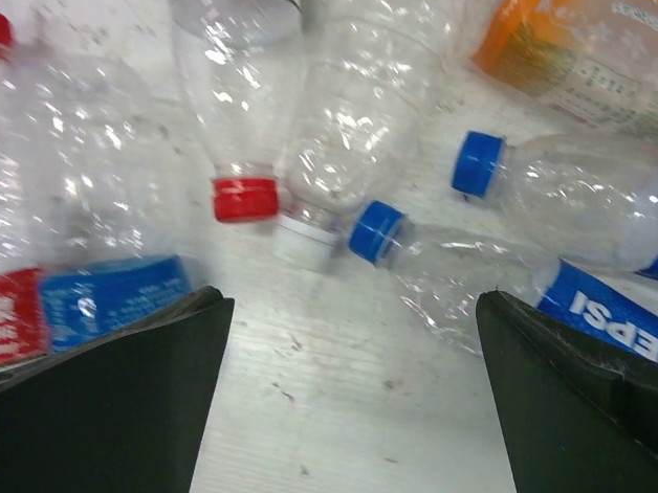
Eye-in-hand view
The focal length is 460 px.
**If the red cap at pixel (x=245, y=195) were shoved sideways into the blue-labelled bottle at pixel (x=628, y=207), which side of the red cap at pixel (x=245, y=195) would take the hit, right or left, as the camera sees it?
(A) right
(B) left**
(A) right

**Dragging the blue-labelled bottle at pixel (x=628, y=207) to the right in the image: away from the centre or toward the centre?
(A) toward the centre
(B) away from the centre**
(B) away from the centre

